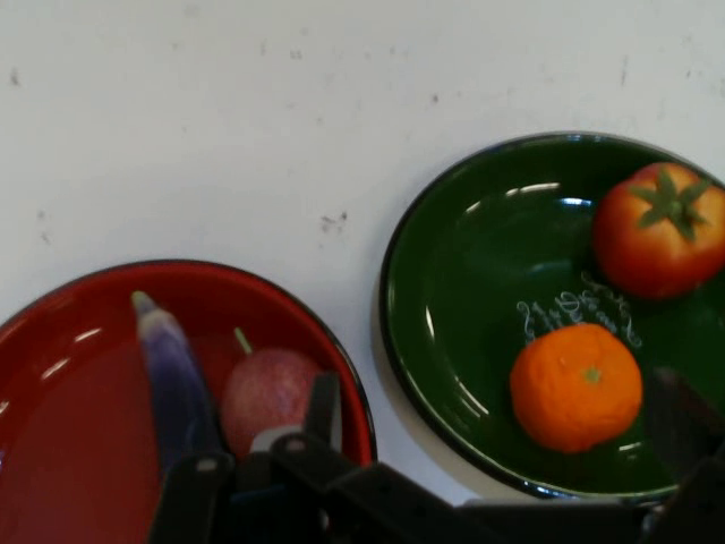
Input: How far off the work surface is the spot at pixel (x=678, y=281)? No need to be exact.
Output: Its height is 4 centimeters.
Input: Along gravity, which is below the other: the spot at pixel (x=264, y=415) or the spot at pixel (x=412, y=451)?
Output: It's the spot at pixel (x=412, y=451).
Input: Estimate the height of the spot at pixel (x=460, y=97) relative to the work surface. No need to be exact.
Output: It's 0 centimeters up.
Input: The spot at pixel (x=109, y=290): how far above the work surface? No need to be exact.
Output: It's 3 centimeters up.
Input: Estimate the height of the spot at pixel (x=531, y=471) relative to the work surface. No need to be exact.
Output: Its height is 2 centimeters.
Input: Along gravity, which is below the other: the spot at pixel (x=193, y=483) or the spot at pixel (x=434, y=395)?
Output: The spot at pixel (x=434, y=395) is lower.
